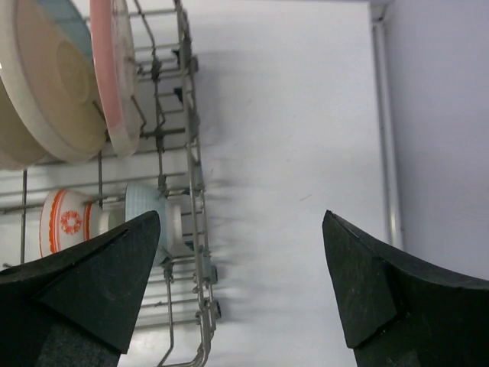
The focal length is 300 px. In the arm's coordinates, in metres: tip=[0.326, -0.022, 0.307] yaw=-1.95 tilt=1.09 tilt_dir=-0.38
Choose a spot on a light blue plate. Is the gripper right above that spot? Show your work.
Light blue plate: at (63, 11)
Going straight down, the gripper lands at: (249, 237)
Gap right in the picture ≈ -0.204 m
Gap up in the picture ≈ 0.236 m
Picture right, in the arm's axes = (cos(yaw), sin(yaw)) = (cos(-1.95), sin(-1.95)) = (-0.370, -0.929)
Picture up, in the arm's axes = (-sin(yaw), cos(yaw)) = (0.929, -0.370)
Move = gap right * picture right + gap up * picture up = -0.204 * (-0.370, -0.929) + 0.236 * (0.929, -0.370) = (0.295, 0.102) m
New position = tip + move = (0.326, -0.022) + (0.295, 0.102) = (0.621, 0.080) m
Length of the move = sqrt(0.295^2 + 0.102^2) = 0.312 m
Lined up (within 0.02 m)? 0.312 >= 0.02, so no
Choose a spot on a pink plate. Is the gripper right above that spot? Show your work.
Pink plate: at (112, 45)
Going straight down, the gripper lands at: (249, 237)
Gap right in the picture ≈ -0.119 m
Gap up in the picture ≈ 0.158 m
Picture right, in the arm's axes = (cos(yaw), sin(yaw)) = (cos(-1.95), sin(-1.95)) = (-0.370, -0.929)
Picture up, in the arm's axes = (-sin(yaw), cos(yaw)) = (0.929, -0.370)
Move = gap right * picture right + gap up * picture up = -0.119 * (-0.370, -0.929) + 0.158 * (0.929, -0.370) = (0.191, 0.052) m
New position = tip + move = (0.326, -0.022) + (0.191, 0.052) = (0.517, 0.030) m
Length of the move = sqrt(0.191^2 + 0.052^2) = 0.198 m
Lined up (within 0.02 m)? 0.198 >= 0.02, so no
